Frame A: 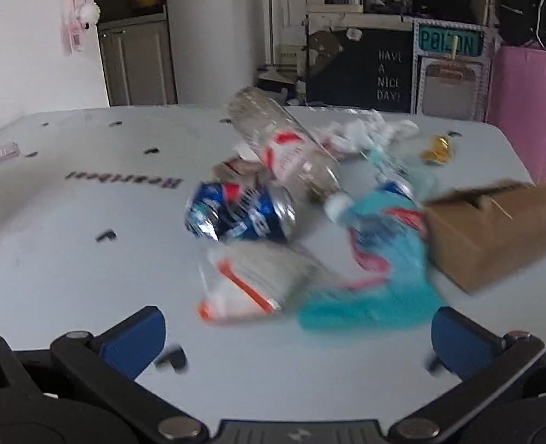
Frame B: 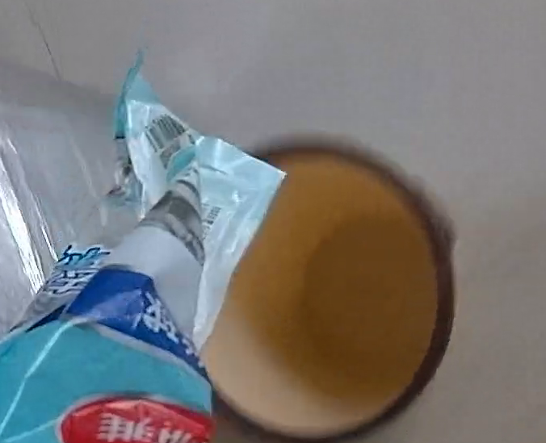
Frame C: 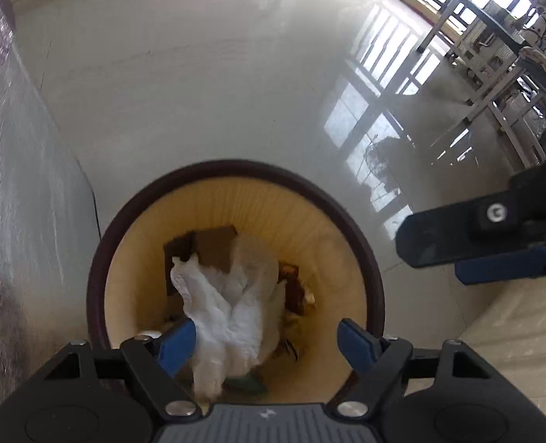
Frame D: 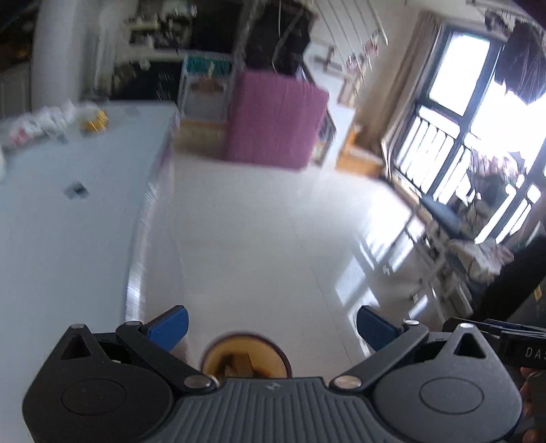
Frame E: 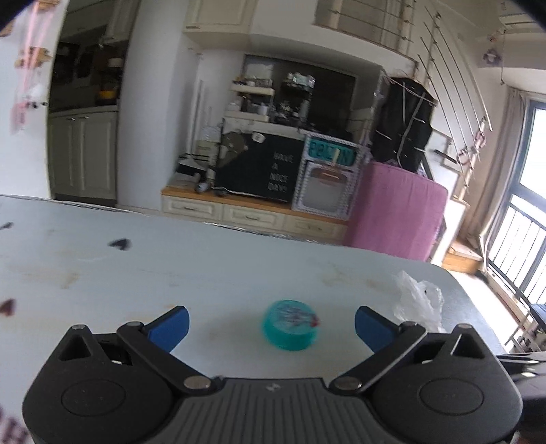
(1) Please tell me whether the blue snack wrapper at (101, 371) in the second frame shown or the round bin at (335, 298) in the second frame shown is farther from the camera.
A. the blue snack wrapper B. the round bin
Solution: B
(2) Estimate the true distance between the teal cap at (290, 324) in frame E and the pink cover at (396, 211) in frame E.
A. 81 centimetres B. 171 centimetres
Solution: B
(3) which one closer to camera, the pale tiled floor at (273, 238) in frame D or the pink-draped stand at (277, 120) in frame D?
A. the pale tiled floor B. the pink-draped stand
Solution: A
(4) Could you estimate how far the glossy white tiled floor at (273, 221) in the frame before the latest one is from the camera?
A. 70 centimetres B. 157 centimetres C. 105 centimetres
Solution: B
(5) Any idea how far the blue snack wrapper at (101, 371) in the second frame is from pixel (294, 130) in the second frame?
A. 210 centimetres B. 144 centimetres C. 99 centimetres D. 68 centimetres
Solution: D
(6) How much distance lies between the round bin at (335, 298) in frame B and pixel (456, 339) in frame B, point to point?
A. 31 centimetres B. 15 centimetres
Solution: B
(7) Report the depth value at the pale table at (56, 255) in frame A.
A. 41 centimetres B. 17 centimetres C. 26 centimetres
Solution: A
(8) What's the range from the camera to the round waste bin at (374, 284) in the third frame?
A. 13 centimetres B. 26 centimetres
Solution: B
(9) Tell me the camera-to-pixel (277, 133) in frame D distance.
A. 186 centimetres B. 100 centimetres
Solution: A
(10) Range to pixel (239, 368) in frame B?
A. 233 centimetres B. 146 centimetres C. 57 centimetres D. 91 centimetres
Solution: C
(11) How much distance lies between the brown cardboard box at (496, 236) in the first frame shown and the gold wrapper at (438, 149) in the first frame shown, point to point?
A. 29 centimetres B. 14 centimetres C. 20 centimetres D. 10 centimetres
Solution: A
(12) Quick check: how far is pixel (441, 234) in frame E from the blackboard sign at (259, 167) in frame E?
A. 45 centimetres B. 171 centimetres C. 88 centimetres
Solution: B
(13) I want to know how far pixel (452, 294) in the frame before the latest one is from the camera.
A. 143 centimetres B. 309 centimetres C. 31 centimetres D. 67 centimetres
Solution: A
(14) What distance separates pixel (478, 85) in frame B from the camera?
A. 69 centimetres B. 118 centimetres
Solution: A
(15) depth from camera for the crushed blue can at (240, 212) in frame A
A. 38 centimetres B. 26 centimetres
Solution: A
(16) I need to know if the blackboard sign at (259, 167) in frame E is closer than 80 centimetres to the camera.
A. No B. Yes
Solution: A
